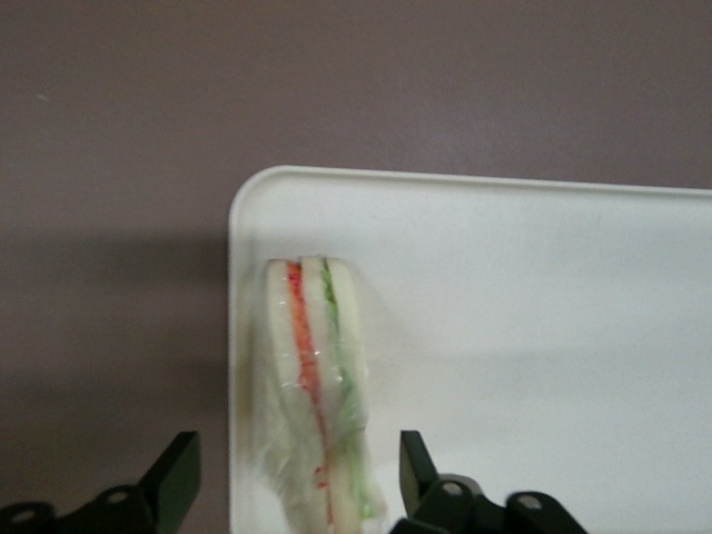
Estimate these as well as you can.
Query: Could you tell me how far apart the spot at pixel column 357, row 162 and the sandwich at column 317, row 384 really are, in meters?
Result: roughly 0.137 m
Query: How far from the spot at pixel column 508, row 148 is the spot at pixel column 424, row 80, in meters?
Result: roughly 0.069 m
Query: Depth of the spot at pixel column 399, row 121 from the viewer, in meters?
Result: roughly 0.269 m
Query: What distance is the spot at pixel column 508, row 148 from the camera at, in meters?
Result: roughly 0.276 m
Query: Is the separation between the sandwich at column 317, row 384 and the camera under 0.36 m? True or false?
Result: true
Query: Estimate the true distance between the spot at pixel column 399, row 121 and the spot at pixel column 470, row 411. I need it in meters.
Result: roughly 0.197 m
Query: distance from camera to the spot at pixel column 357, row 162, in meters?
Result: roughly 0.271 m
